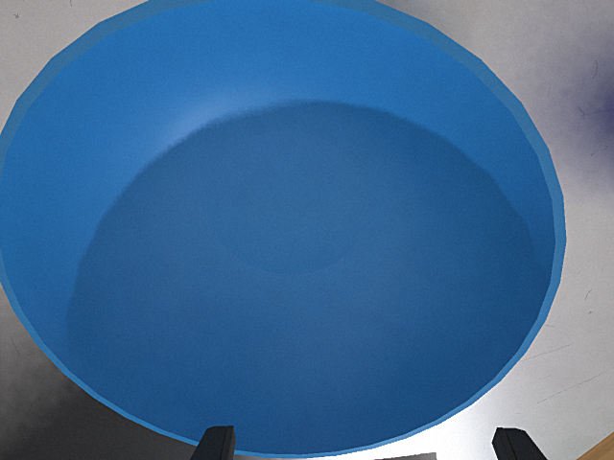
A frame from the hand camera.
Question: Say the depth of the bowl located at <277, 222>. Give it in cm.
Answer: Approximately 19.3 centimetres.

Question: Check whether the distance from the camera to the point at <98, 297> is below 30 centimetres. Return a boolean.
Answer: True

Question: What's the range from the camera to the point at <487, 433>? Give it in cm.
Answer: Approximately 27.3 centimetres.

Question: Which object, the point at <125, 124> or the point at <301, 447>, has more distance to the camera?
Answer: The point at <301, 447>.

Question: Tell me if the point at <155, 419> is nearer to the camera than 10 centimetres. Return a boolean.
Answer: False

